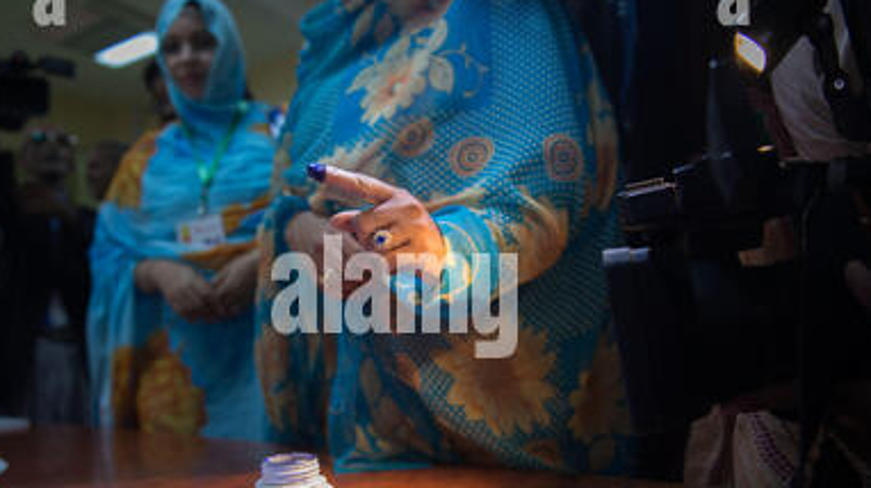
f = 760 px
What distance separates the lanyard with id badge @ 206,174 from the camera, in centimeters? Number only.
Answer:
147.3
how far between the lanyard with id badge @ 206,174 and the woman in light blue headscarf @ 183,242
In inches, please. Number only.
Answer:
5.7
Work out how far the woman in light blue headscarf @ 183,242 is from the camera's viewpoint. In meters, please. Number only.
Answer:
1.446
